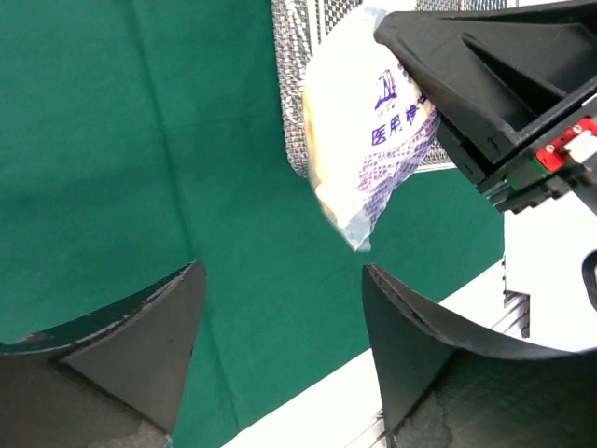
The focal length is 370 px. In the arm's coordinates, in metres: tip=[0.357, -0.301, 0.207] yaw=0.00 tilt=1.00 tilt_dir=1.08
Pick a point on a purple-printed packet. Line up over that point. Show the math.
Purple-printed packet: pixel (371, 123)
Going straight down, the gripper lands at: (158, 239)
Error right in the image ~ 0.027 m
Error up in the image ~ 0.059 m
Image right, in the arm's axes = (cos(yaw), sin(yaw)) = (cos(0.00), sin(0.00)) = (1.000, 0.000)
Image up, in the arm's axes = (-sin(yaw), cos(yaw)) = (0.000, 1.000)
Move = error right * image right + error up * image up = 0.027 * (1.000, 0.000) + 0.059 * (0.000, 1.000) = (0.027, 0.059) m
New position = tip + move = (0.357, -0.301) + (0.027, 0.059) = (0.384, -0.242) m
Distance to move = sqrt(0.027**2 + 0.059**2) = 0.065 m
Lined up before the move (within 0.02 m)? 0.065 >= 0.02, so no
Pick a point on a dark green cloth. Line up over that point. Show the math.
Dark green cloth: pixel (144, 165)
Going straight down, the gripper lands at: (158, 239)
Error right in the image ~ -0.012 m
Error up in the image ~ 0.059 m
Image right, in the arm's axes = (cos(yaw), sin(yaw)) = (cos(0.00), sin(0.00)) = (1.000, 0.000)
Image up, in the arm's axes = (-sin(yaw), cos(yaw)) = (0.000, 1.000)
Move = error right * image right + error up * image up = -0.012 * (1.000, 0.000) + 0.059 * (0.000, 1.000) = (-0.012, 0.059) m
New position = tip + move = (0.357, -0.301) + (-0.012, 0.059) = (0.345, -0.242) m
Distance to move = sqrt((-0.012)**2 + 0.059**2) = 0.060 m
Lined up before the move (within 0.02 m)? 0.060 >= 0.02, so no
